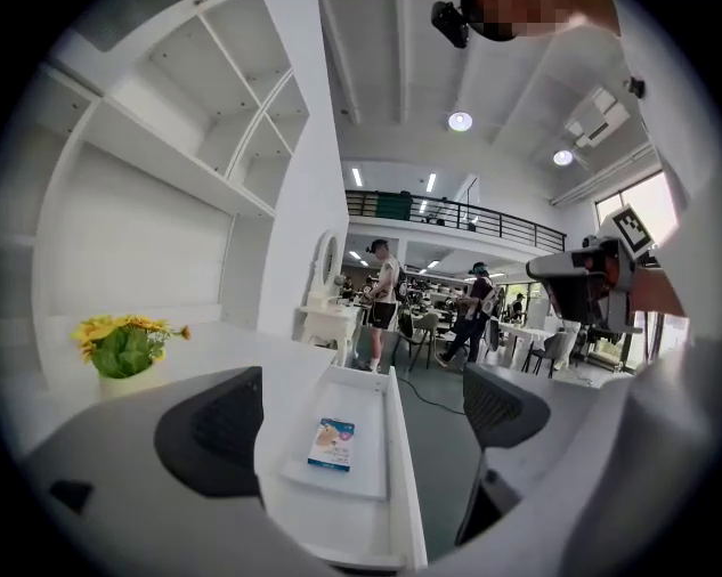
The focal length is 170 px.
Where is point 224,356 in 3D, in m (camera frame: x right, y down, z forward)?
(-0.409, 0.204, 0.420)

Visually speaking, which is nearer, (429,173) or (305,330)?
(305,330)

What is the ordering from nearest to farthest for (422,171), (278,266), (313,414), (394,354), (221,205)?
(313,414) → (221,205) → (278,266) → (394,354) → (422,171)

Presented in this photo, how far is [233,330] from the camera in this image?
62.3cm

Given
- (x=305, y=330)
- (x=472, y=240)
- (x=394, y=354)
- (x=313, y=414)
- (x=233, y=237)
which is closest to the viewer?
(x=313, y=414)

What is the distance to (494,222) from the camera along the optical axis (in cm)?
388.5

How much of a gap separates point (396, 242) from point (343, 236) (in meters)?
2.44

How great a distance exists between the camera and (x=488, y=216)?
12.847 feet

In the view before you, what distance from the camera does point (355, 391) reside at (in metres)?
0.56

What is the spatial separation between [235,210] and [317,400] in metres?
0.80

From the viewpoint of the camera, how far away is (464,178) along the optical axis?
456.0 cm

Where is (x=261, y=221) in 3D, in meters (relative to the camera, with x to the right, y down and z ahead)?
(-0.439, -0.293, 0.672)

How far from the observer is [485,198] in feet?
13.04

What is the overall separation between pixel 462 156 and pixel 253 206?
232.88 inches

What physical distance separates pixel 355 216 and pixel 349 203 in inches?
20.72

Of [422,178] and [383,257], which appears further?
[422,178]

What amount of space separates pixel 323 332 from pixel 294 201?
1.05 m

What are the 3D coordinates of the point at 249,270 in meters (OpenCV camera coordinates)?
(-0.489, -0.076, 0.677)

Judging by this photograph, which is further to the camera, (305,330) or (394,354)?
(394,354)

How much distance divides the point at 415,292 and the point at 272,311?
12.243 ft

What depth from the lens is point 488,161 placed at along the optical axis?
371.0cm

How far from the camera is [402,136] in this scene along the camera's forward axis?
3.98m

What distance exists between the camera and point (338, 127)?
4151 millimetres
